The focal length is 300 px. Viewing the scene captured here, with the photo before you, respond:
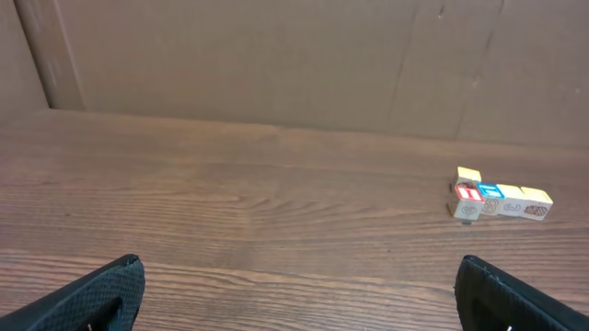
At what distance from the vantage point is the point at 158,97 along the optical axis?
616 millimetres

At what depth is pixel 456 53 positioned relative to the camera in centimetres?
54.0

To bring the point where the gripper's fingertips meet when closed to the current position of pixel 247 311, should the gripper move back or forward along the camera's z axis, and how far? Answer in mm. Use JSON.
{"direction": "forward", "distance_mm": 165}

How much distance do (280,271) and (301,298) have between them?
0.036 metres

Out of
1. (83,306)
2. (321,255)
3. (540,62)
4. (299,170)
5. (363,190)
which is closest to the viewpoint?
(83,306)

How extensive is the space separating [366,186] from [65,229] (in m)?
0.381

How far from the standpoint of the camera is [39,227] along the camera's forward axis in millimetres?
330

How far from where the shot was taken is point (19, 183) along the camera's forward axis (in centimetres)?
39.5

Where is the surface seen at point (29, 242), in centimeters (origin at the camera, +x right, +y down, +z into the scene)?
(-28.0, 8.0, 31.0)

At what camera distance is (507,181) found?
18.88 inches

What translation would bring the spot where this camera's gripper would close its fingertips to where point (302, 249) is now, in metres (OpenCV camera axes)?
(0.007, 0.057, 0.232)

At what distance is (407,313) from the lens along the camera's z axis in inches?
10.52

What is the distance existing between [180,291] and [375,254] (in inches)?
7.94

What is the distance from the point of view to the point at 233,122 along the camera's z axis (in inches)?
24.34

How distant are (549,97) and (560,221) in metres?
0.306

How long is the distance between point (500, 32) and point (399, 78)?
181 millimetres

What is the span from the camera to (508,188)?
40.3 cm

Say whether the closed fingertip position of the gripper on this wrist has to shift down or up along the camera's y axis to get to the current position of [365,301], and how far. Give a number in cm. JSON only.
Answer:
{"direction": "down", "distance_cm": 9.2}

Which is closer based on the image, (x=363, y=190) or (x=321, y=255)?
(x=321, y=255)

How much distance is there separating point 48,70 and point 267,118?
0.453 m

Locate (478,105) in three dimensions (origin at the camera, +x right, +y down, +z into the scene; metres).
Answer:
(0.360, -0.121, 0.587)

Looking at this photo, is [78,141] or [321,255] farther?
[78,141]

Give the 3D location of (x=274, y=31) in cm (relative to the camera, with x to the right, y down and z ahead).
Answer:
(-3.9, -24.4, 53.8)

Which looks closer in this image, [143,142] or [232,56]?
[143,142]

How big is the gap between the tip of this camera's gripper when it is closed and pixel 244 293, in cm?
20.4

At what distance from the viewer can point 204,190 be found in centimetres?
40.9

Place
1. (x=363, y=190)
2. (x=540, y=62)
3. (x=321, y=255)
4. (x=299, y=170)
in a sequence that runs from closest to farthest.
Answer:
(x=321, y=255), (x=363, y=190), (x=299, y=170), (x=540, y=62)
